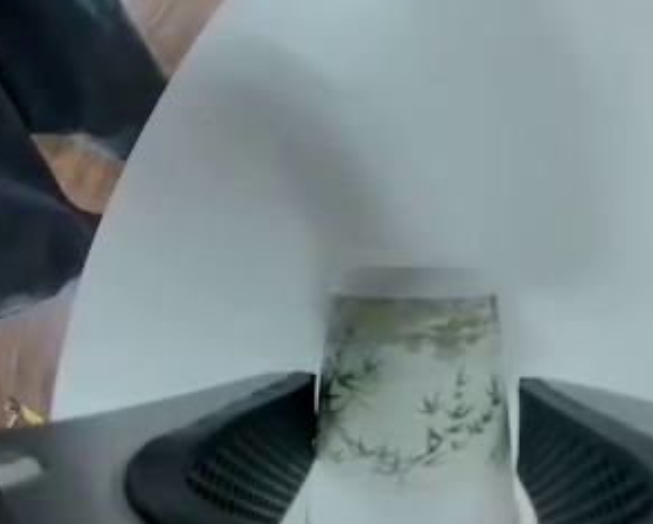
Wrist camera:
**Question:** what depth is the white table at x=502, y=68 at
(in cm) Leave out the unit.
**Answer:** 13.2

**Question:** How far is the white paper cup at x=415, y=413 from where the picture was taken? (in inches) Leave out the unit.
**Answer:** 3.9

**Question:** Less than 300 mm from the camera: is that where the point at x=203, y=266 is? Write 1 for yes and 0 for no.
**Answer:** 1

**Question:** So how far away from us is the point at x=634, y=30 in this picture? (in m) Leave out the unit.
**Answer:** 0.134

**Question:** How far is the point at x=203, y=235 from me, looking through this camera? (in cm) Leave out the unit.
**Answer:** 13.2

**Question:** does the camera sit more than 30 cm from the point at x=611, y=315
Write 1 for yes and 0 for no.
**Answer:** 0

